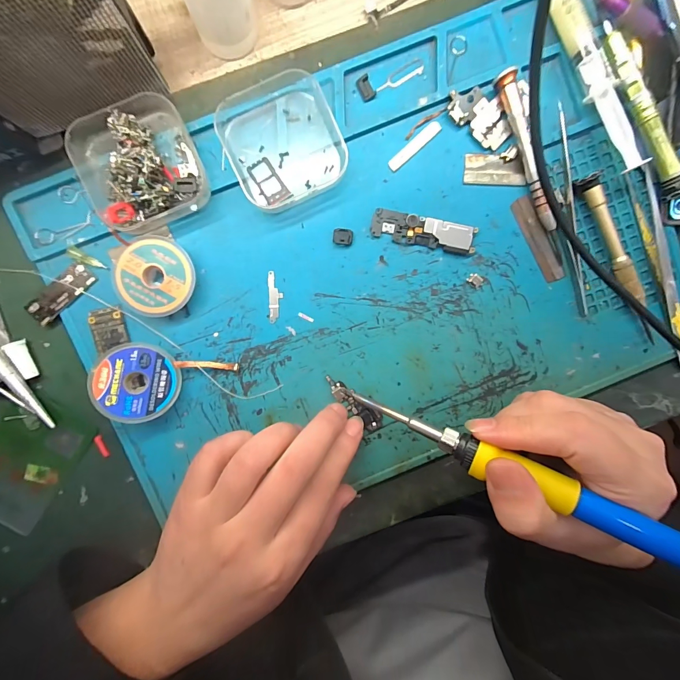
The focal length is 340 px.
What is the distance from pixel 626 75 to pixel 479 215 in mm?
111

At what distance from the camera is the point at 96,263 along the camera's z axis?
20.2 centimetres

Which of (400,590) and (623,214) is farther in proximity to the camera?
(400,590)

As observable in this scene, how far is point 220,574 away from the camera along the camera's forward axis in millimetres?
171

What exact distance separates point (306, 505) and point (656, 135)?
0.293 meters

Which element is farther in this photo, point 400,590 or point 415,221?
point 400,590

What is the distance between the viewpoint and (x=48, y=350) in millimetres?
211

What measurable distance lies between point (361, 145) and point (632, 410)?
25.3 cm

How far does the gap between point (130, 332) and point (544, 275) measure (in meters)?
0.264

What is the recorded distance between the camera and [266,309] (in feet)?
0.697

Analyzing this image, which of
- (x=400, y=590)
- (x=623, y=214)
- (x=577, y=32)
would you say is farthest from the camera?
(x=400, y=590)

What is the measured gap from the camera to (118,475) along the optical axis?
218 millimetres

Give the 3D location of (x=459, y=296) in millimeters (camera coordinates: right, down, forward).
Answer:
(77, -28, 219)

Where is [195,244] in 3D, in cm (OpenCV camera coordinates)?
(-8.8, -5.8, 20.7)

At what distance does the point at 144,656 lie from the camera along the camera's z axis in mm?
181

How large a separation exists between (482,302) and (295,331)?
4.82 inches

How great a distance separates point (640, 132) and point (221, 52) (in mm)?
257

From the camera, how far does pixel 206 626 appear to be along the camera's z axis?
181 millimetres

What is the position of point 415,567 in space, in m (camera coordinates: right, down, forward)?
(0.080, 0.239, 0.357)

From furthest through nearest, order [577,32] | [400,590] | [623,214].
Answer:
[400,590], [623,214], [577,32]

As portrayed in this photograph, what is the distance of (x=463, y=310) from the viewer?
22.0 centimetres

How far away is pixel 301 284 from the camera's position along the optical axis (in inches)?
8.43
